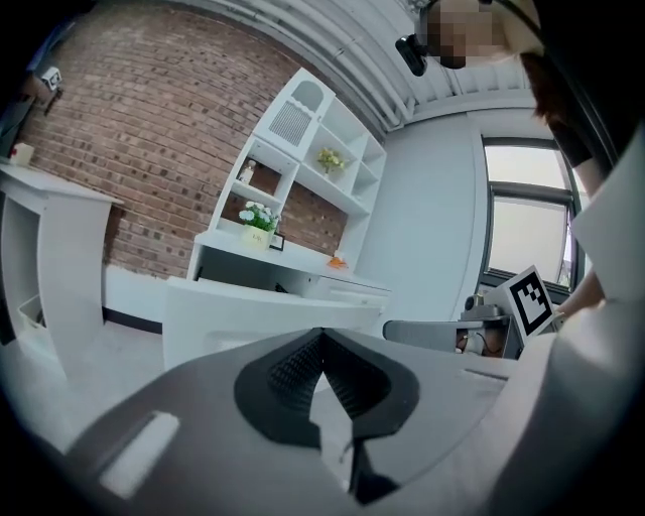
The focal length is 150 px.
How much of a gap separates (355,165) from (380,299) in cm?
96.1

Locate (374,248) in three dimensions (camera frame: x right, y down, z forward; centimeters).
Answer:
(52.2, -7.0, 147.0)

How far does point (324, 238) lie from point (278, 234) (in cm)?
47.8

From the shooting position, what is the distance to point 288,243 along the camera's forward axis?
3.516ft

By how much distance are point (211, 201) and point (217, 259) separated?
0.405 meters

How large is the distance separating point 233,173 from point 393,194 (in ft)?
4.799

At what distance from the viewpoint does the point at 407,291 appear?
1129mm

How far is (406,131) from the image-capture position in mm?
1474

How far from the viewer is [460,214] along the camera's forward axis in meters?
0.944

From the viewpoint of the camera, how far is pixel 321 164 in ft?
3.374

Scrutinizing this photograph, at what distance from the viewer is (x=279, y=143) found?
0.661 metres

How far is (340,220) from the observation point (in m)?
1.446

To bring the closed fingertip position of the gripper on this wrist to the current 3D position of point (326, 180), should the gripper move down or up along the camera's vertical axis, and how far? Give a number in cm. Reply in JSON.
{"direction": "up", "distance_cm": 51.9}

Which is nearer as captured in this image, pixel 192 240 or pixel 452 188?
pixel 192 240

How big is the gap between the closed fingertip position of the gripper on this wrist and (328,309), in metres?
0.138

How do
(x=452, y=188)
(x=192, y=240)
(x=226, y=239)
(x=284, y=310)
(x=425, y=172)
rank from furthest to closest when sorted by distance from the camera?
(x=425, y=172), (x=452, y=188), (x=192, y=240), (x=226, y=239), (x=284, y=310)

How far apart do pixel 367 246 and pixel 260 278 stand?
3.639 feet

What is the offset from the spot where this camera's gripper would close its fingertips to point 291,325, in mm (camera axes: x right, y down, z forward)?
(-51, 46, 95)

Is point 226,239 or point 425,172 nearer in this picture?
point 226,239

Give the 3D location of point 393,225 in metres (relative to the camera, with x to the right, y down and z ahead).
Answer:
(0.688, -0.291, 1.374)

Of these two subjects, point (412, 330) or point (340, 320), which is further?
point (340, 320)

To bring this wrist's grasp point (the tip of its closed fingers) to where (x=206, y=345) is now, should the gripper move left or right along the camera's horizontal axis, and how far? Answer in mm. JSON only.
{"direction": "left", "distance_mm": 143}

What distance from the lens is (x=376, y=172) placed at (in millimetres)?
1236

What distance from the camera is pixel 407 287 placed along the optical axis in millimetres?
1140

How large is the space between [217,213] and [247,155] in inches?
18.01

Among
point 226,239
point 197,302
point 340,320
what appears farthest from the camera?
point 226,239

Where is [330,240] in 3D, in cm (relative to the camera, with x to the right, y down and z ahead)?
(7.6, -14.2, 142.0)
